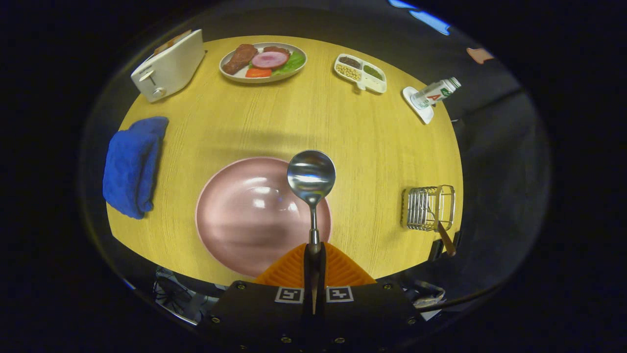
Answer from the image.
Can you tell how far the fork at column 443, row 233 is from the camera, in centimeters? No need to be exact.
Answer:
about 20 centimeters
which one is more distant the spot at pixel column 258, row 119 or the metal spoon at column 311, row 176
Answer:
the spot at pixel column 258, row 119
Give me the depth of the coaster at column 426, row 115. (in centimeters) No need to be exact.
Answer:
about 39 centimeters
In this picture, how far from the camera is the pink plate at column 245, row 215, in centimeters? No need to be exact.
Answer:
about 22 centimeters
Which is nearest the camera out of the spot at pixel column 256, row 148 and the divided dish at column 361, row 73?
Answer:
the spot at pixel column 256, row 148
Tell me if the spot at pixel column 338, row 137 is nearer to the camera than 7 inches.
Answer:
no
